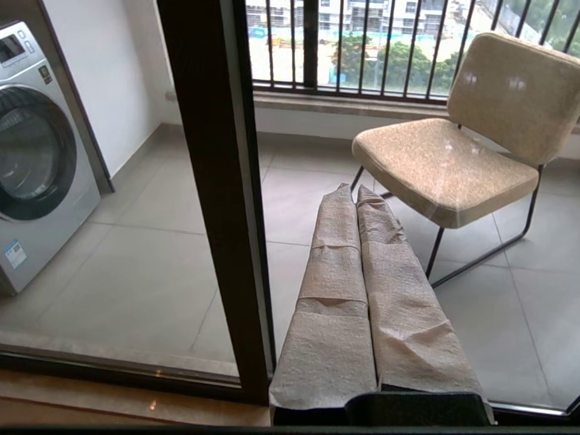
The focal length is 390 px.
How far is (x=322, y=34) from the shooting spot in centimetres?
189.2

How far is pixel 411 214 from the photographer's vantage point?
1703mm

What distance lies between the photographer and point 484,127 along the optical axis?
1511 mm

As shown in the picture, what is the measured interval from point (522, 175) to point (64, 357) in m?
1.614

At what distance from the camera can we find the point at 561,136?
49.49 inches

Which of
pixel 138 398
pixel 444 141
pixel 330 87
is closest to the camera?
pixel 138 398

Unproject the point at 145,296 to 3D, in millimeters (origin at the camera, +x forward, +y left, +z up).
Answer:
(1427, 510, -283)

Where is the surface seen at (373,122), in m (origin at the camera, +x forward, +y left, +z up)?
(1.983, -0.430, 0.481)

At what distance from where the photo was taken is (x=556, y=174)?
5.975 feet

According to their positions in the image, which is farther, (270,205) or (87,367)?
(270,205)

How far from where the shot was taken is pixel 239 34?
53.8 cm

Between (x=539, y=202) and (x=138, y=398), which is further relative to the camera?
(x=539, y=202)

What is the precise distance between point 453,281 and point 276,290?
66.7cm

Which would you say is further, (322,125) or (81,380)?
(322,125)

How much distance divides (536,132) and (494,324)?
2.284 feet

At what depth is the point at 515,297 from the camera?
1.355m

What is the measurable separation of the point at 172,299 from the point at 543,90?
4.854ft

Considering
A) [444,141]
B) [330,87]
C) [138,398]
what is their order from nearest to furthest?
[138,398], [444,141], [330,87]

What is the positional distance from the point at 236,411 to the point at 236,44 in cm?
98.5

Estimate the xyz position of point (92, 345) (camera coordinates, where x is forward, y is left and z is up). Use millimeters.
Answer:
(1336, 651, -427)

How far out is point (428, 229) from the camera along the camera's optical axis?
1621 millimetres

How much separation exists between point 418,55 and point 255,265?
152.0cm

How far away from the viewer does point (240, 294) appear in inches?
32.05
